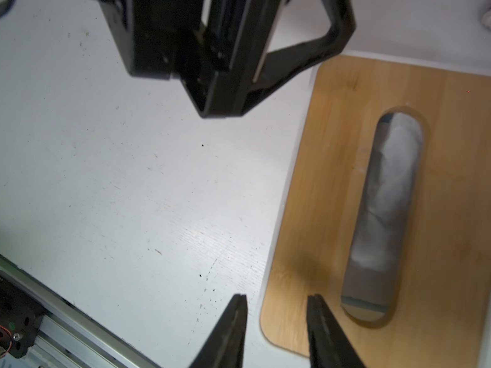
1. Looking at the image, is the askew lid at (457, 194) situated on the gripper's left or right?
right
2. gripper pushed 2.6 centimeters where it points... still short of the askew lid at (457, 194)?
yes
